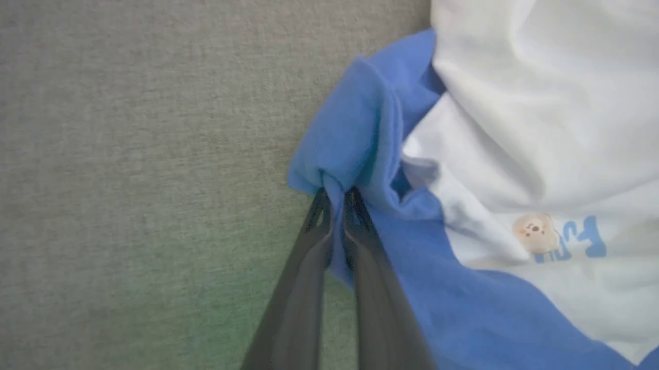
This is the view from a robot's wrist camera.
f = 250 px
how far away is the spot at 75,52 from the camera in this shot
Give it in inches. 4.1 inches, roughly.
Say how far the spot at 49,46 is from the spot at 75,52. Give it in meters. About 0.014 meters.
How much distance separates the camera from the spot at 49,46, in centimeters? Estimated at 10.4 centimeters.
